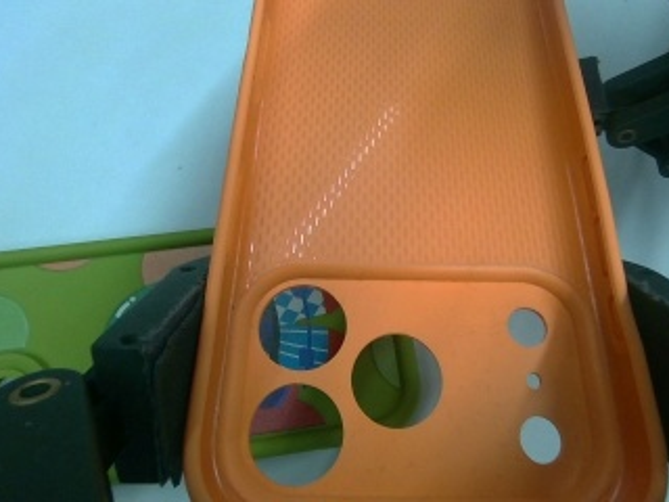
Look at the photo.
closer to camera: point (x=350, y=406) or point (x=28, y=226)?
point (x=350, y=406)
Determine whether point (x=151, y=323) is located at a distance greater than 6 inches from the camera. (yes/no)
no
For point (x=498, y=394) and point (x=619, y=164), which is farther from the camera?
point (x=619, y=164)
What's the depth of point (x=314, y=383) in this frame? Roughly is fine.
3 inches
